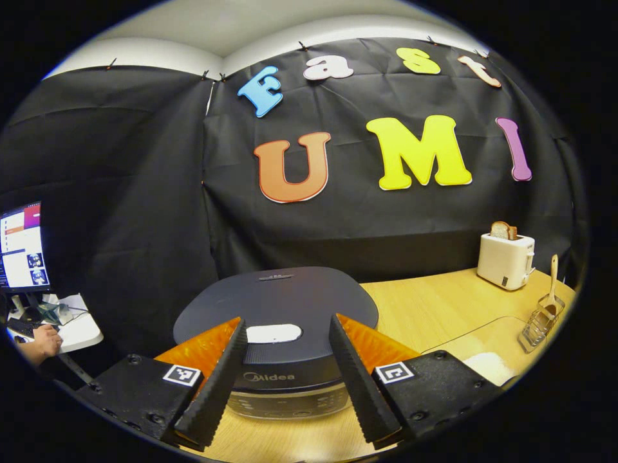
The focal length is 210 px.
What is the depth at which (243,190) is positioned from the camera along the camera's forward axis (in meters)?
0.758

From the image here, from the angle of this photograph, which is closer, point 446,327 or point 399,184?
point 446,327

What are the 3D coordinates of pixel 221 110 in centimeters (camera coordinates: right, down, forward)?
(-42.7, -70.6, 79.9)

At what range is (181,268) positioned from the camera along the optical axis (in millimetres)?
741

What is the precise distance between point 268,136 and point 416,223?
670mm

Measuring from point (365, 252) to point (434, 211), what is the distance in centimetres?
27.9

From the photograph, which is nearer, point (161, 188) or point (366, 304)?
point (366, 304)

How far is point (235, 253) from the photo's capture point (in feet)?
2.722

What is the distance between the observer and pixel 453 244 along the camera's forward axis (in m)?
0.570

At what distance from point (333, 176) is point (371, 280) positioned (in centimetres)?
43.1

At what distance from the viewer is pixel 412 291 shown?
532 mm

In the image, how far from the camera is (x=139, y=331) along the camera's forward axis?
542 mm

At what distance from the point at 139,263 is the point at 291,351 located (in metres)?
0.810

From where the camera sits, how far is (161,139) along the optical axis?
2.109ft

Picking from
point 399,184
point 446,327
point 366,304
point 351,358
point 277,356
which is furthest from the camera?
point 399,184

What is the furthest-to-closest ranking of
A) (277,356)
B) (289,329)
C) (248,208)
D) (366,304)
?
1. (248,208)
2. (366,304)
3. (289,329)
4. (277,356)

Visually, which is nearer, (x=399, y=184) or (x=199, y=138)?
(x=399, y=184)

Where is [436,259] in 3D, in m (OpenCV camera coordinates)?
(0.443, 0.107, 0.604)

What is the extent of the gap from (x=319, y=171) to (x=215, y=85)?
0.934m

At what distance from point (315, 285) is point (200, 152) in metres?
0.921

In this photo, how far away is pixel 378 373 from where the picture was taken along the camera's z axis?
2.49 inches

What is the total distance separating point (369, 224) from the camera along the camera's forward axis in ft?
2.099

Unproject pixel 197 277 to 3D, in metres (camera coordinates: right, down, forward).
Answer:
(-0.493, 0.236, 0.795)
